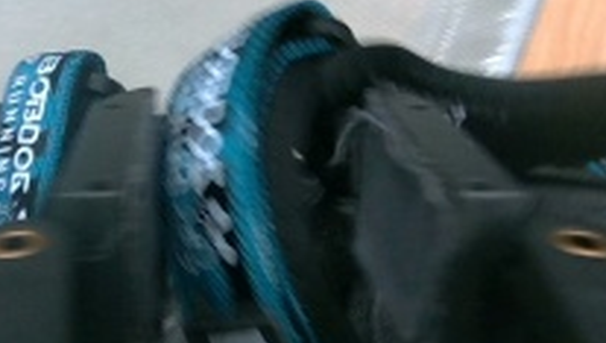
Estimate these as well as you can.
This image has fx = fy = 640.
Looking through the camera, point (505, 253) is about 77mm away.
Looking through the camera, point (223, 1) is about 206mm away.
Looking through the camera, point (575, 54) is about 426mm away.
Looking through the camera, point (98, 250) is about 76mm away.
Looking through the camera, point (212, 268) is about 92mm away.
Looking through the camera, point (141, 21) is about 202mm away.
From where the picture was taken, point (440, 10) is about 205mm away.
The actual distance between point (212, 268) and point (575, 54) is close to 391mm.
